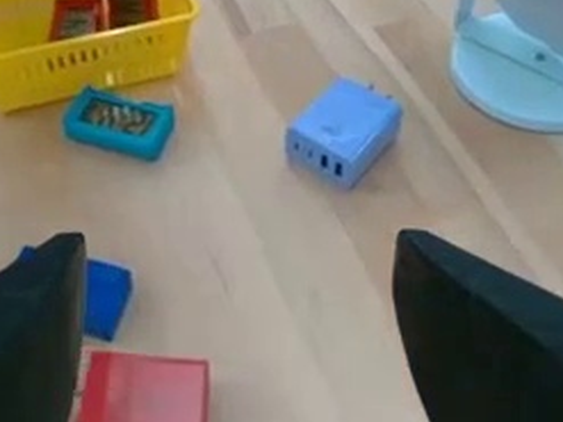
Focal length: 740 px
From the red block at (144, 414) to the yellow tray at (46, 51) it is 22.2 centimetres.
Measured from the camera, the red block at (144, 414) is 32.5 centimetres away.
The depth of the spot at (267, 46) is 50.9 centimetres.
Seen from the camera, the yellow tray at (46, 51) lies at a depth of 42.2 centimetres.
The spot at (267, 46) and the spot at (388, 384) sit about 24.7 centimetres from each other.
